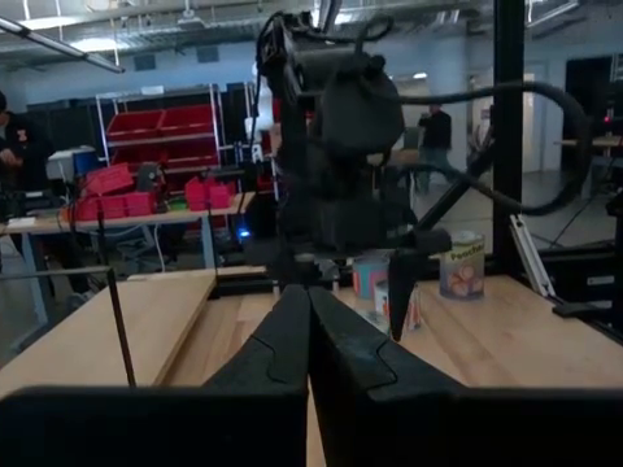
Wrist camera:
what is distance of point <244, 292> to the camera 0.787 m
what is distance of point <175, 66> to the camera 4.353 m
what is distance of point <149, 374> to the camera 0.428 m
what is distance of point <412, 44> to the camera 4.368 m
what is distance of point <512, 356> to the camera 0.513 m
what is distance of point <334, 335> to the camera 0.078 m
